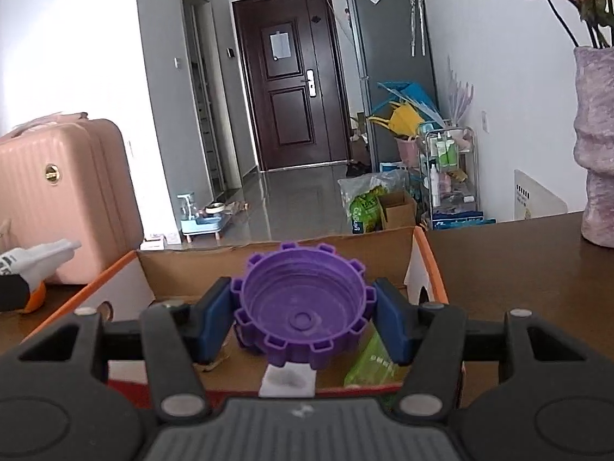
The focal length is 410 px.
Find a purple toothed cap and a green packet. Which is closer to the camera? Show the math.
Purple toothed cap: at (305, 307), depth ≈ 13.3 cm
Green packet: at (373, 364), depth ≈ 29.0 cm
Comparison: 13.3 < 29.0
Closer to the camera: purple toothed cap
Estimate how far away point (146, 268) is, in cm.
45.7
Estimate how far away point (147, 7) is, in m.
2.649
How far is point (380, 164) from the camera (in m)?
3.062
